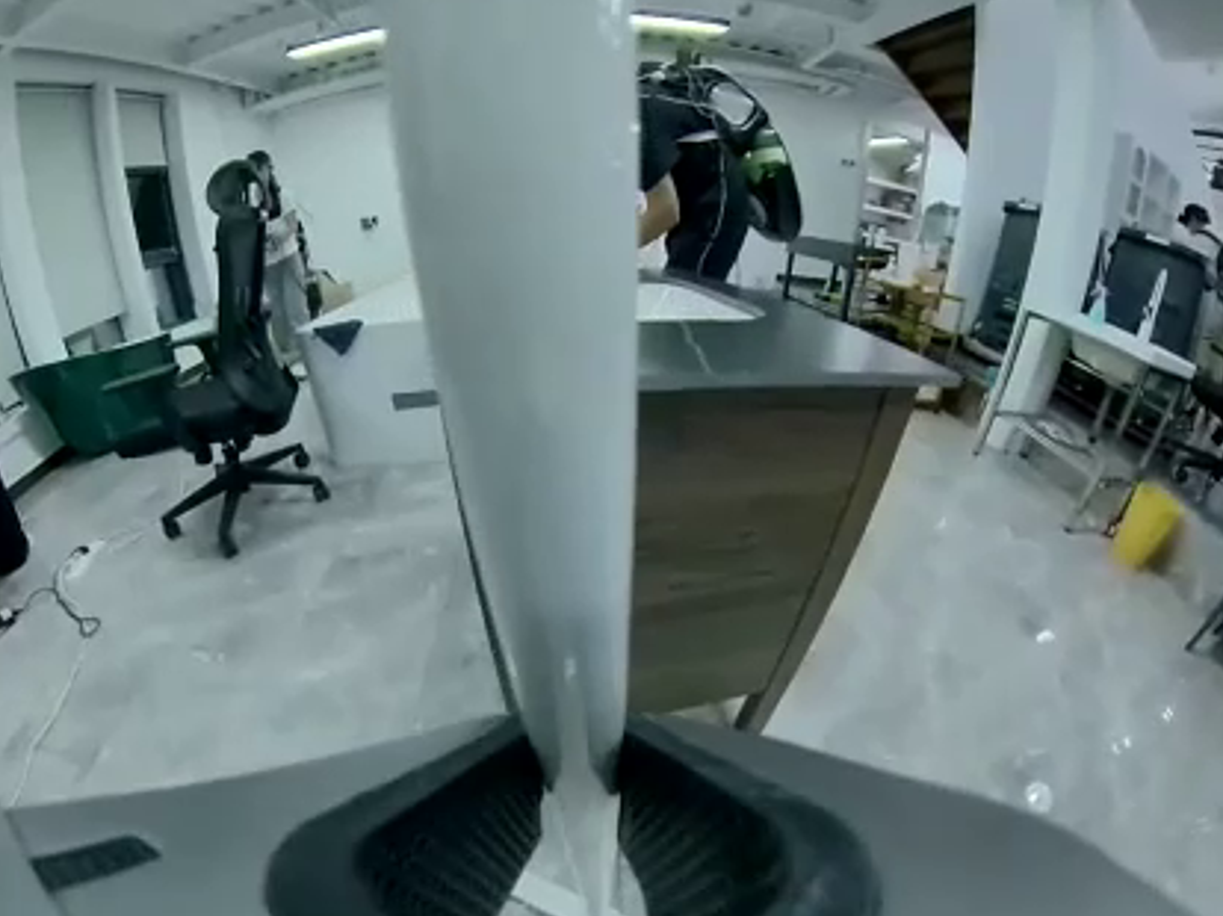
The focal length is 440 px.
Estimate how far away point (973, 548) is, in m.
1.244
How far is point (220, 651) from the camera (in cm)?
94.1
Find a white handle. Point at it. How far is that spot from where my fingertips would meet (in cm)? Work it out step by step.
Where the fingertips would meet: at (562, 703), depth ~ 10.7 cm
White handle: at (515, 255), depth ~ 5.6 cm
Ahead = object depth - fingertip depth = 5.6 - 10.7 = -5.1 cm
Right of the fingertips ~ -0.3 cm
Down from the fingertips ~ -8.6 cm
Distance = sqrt(ahead**2 + right**2 + down**2) = sqrt((-5.1)**2 + (-0.3)**2 + (-8.6)**2) = 10.0 cm
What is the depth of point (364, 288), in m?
4.120
